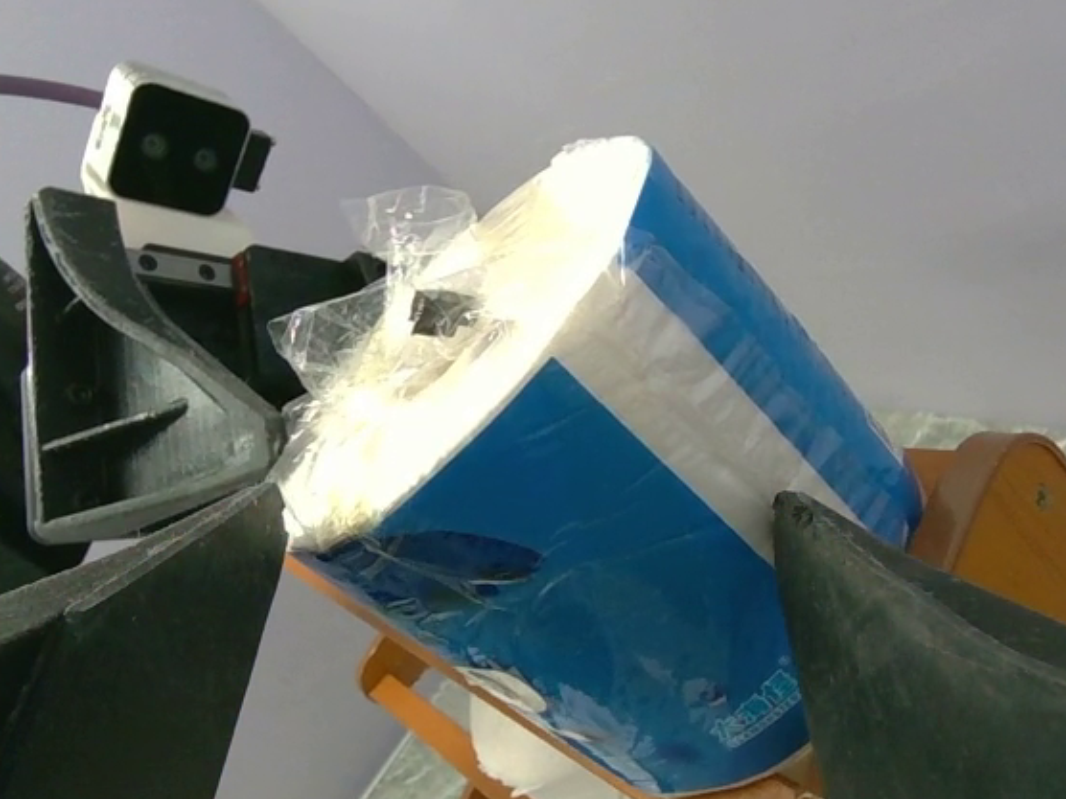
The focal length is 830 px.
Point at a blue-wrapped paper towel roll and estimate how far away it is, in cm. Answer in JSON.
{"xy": [581, 395], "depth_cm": 13.3}
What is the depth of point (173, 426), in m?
0.208
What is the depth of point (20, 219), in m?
0.681
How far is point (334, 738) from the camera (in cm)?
84.2
